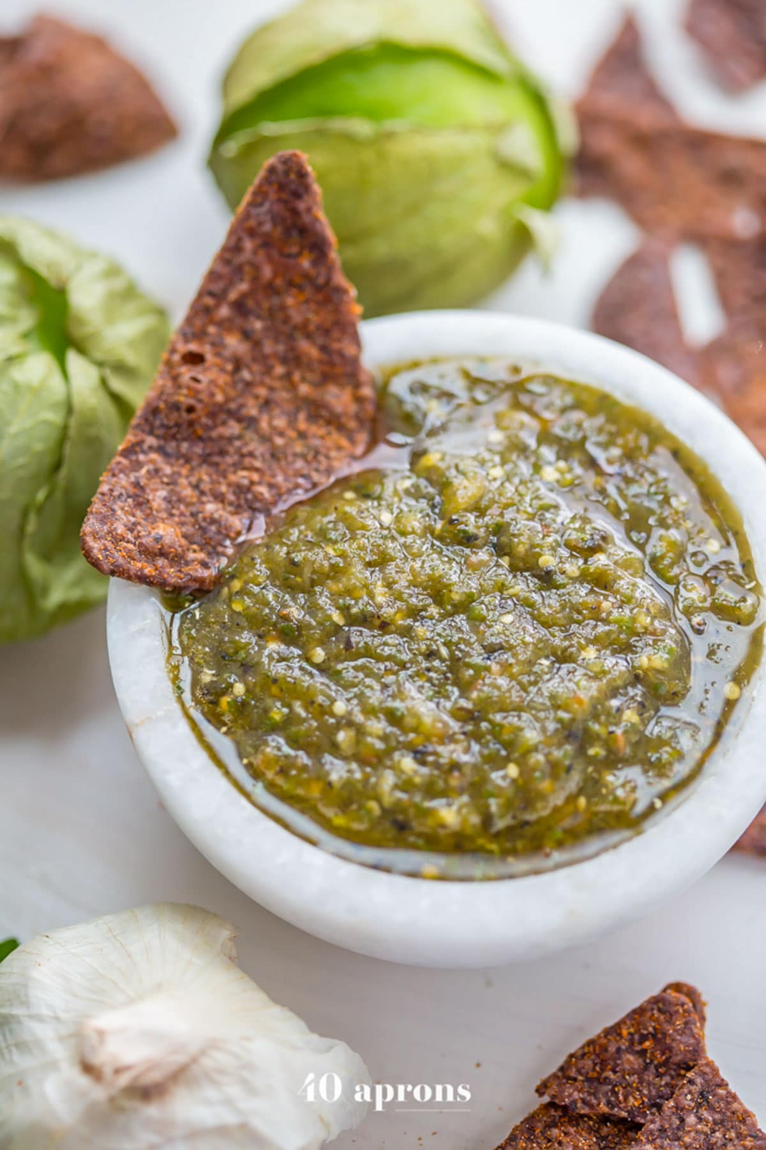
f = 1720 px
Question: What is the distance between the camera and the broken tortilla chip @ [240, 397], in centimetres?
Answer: 24.2 cm.

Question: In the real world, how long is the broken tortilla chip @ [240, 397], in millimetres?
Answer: 59 mm.

